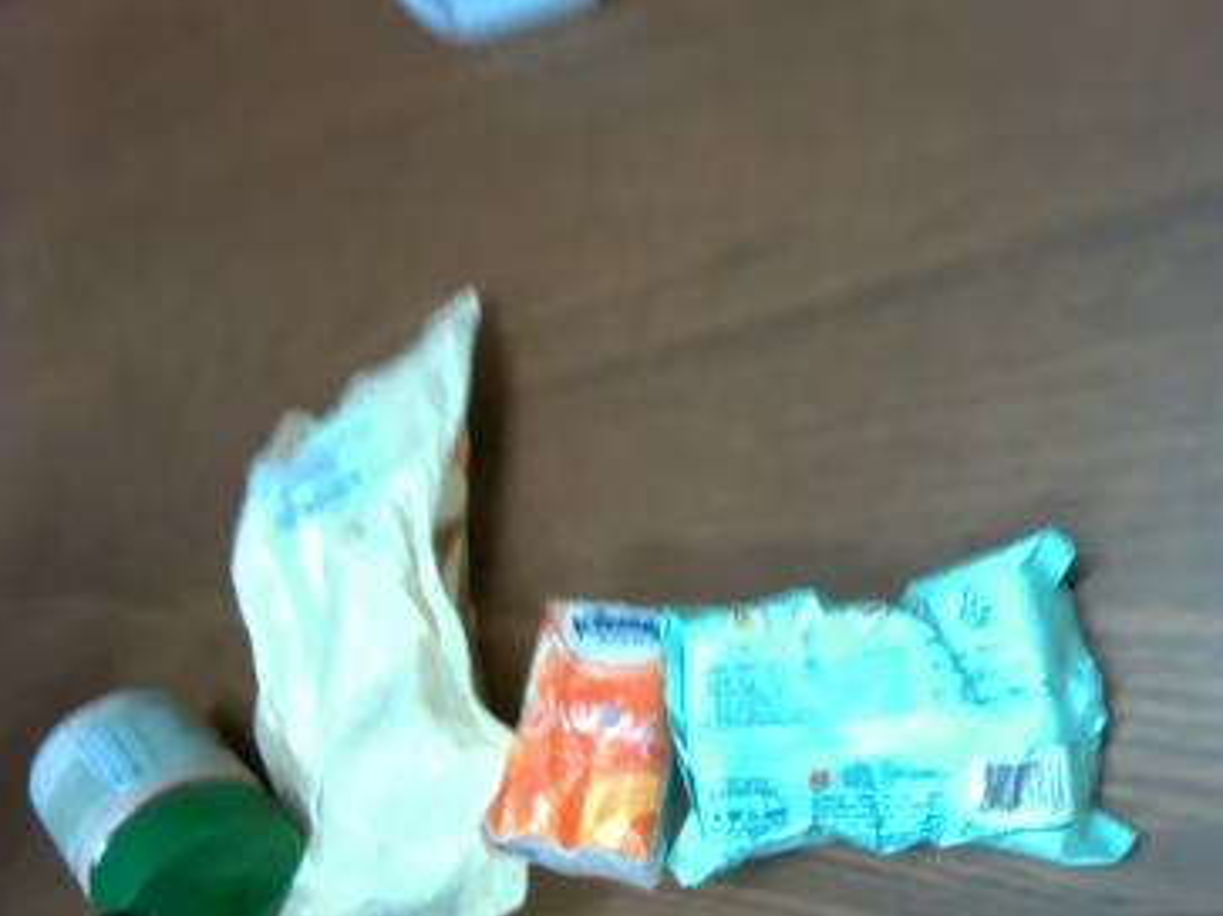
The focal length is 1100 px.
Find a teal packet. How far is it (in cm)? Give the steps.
Position in the image: (884, 725)
Edge pixels: (668, 717), (1102, 695)
Apparent size = √((1102 − 668)² + (717 − 695)²) = 435 px
True size ≈ 11.4 cm
Distance = focal length × true size / apparent size = 1100 × 11.4 / 435 = 28.8 cm
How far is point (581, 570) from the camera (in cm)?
37.4
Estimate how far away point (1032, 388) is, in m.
0.306
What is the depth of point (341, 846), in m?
0.385
